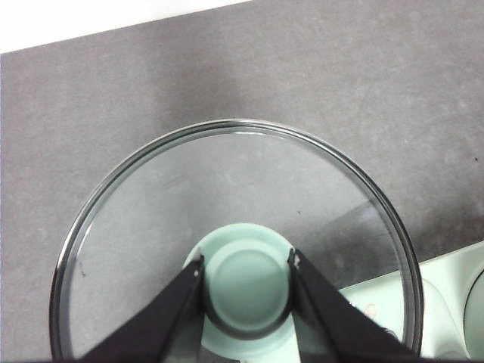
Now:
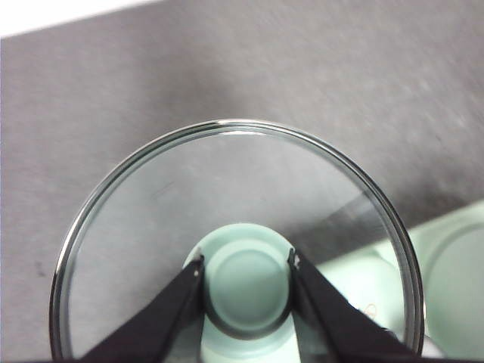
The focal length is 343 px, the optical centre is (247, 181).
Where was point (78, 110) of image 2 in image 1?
[119, 116]
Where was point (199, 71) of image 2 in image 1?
[237, 82]
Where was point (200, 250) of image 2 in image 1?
on the gripper
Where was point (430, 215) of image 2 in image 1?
[467, 237]
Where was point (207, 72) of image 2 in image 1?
[245, 84]
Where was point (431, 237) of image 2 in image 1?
[470, 263]
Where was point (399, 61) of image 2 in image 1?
[437, 80]
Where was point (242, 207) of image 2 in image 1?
[277, 220]
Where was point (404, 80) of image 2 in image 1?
[442, 99]
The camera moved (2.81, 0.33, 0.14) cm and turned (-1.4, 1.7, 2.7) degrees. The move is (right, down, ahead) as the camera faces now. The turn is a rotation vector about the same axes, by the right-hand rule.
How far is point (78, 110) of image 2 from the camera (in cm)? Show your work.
Same point in image 1: (119, 116)
Lens distortion: small
Without the rotation = (119, 116) rotated by (1.4, -1.7, -2.7) degrees = (103, 113)
Parallax in x = 103 − 78 = 25 px
Pixels from centre = 103 − 247 = -144 px
Depth = (focal length × move right − pixels from centre × move ahead) / parallax = (343 × 2.81 − (-144) × 0.14) / 25 = (963.83 − (-20.16)) / 25 = 983.99 / 25 = 39.4 cm
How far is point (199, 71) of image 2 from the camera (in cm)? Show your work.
Same point in image 1: (237, 82)
Lens distortion: small
Without the rotation = (237, 82) rotated by (1.4, -1.7, -2.7) degrees = (222, 74)
Parallax in x = 222 − 199 = 23 px
Pixels from centre = 222 − 247 = -25 px
Depth = (focal length × move right − pixels from centre × move ahead) / parallax = (343 × 2.81 − (-25) × 0.14) / 23 = (963.83 − (-3.5)) / 23 = 967.33 / 23 = 42.1 cm
